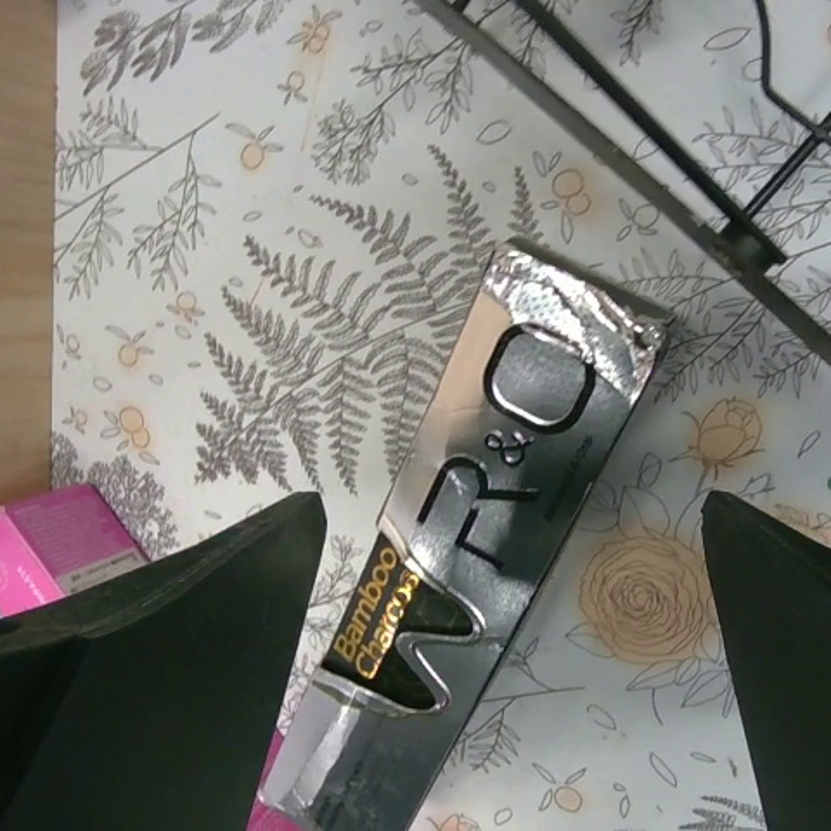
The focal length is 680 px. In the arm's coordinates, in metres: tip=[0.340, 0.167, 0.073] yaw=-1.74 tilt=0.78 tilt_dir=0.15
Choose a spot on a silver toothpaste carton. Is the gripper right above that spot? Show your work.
Silver toothpaste carton: at (556, 354)
Spot straight below the gripper: (534, 491)
Gap right in the picture ≈ 0.005 m
Gap up in the picture ≈ 0.033 m
Picture right, in the arm's axes = (cos(yaw), sin(yaw)) = (cos(-1.74), sin(-1.74)) = (-0.168, -0.986)
Picture up, in the arm's axes = (-sin(yaw), cos(yaw)) = (0.986, -0.168)
Move = gap right × picture right + gap up × picture up = 0.005 × (-0.168, -0.986) + 0.033 × (0.986, -0.168) = (0.032, -0.010) m
Target = tip + move = (0.340, 0.167) + (0.032, -0.010) = (0.372, 0.157) m
Distance to move = √(0.032² + (-0.010)²) = 0.034 m
Lined up (within 0.02 m)? 0.034 ≥ 0.02, so no
